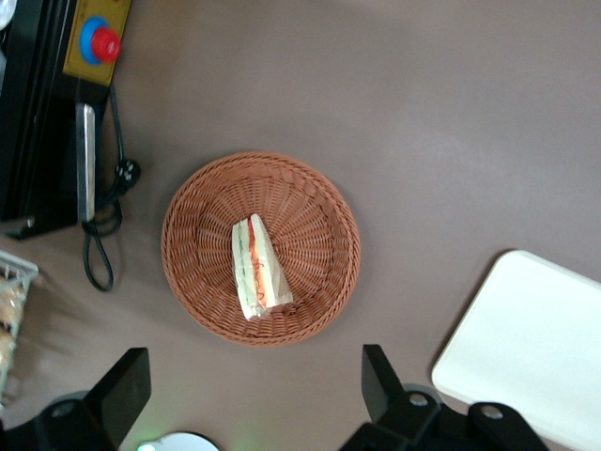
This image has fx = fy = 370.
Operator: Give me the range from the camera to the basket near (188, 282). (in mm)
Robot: 565
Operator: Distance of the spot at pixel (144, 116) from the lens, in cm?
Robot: 55.6
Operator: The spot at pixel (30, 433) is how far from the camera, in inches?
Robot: 3.7
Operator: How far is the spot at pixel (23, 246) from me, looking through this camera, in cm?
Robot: 62.0
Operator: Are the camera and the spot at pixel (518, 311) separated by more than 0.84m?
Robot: no
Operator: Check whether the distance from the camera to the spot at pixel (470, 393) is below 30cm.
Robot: no
